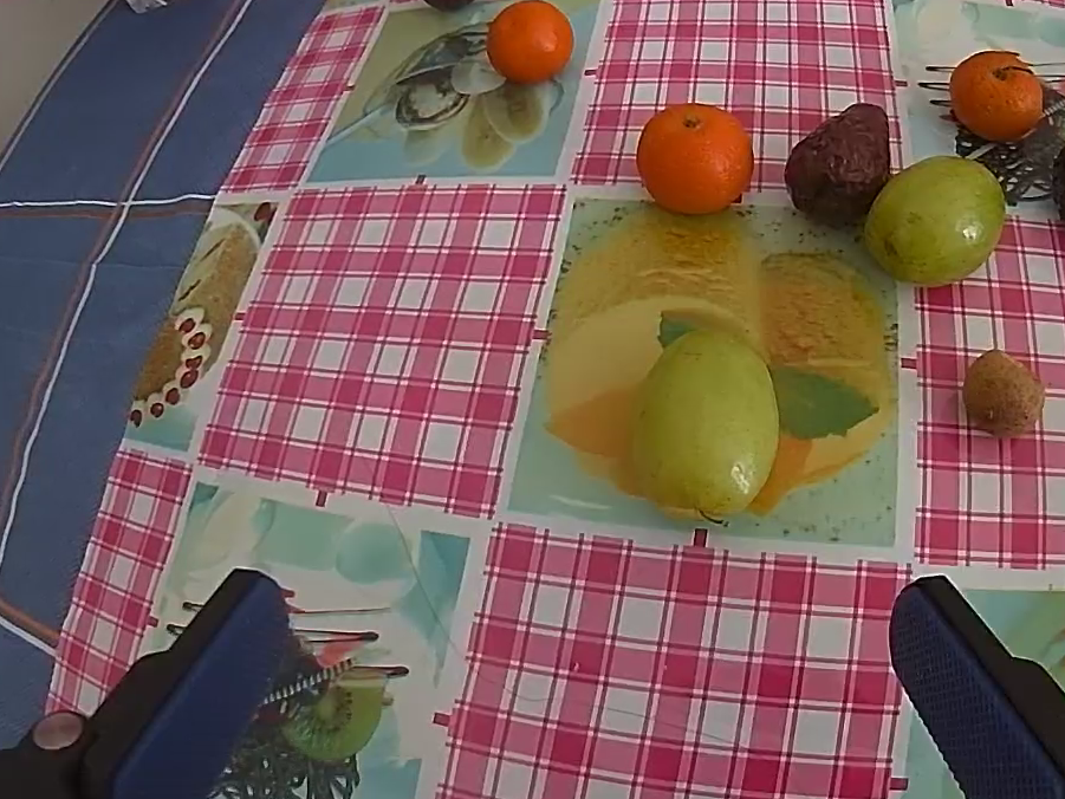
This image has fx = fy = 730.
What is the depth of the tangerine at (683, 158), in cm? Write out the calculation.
True span ≈ 3.8 cm
Endpoints: (636, 158), (753, 158)
Apparent span = 753 − 636 = 117 px
Depth = focal length × true span ÷ apparent span = 730 × 3.8 ÷ 117 = 23.7 cm
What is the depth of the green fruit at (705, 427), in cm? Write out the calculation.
True span ≈ 4.9 cm
Endpoints: (691, 514), (721, 332)
Apparent span = √((721 − 691)² + (514 − 332)²) = 184 px
Depth = focal length × true span ÷ apparent span = 730 × 4.9 ÷ 184 = 19.4 cm
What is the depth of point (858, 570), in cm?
18.3
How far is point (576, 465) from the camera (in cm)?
21.3
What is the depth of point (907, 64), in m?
0.256
